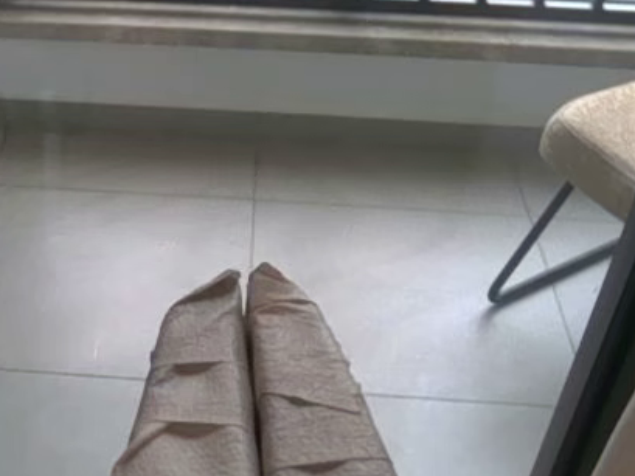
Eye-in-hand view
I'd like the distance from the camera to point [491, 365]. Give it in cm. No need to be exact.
Depth: 174 centimetres.
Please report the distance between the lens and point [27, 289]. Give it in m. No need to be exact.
Around 1.76 metres.
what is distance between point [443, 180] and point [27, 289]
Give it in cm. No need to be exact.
That's roughly 87 centimetres.
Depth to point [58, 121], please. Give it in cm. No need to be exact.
It's roughly 215 centimetres from the lens.
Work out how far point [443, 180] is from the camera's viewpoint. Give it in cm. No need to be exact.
It's roughly 212 centimetres from the lens.
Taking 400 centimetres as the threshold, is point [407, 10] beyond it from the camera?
no
